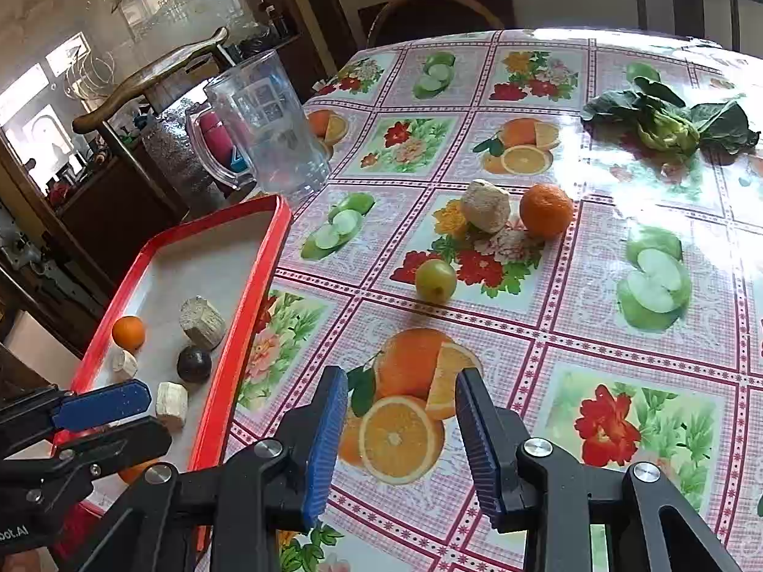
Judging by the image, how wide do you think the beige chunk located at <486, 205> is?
36 millimeters
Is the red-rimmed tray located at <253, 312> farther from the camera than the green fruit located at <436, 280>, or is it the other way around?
The red-rimmed tray
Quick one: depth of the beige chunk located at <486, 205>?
244 millimeters
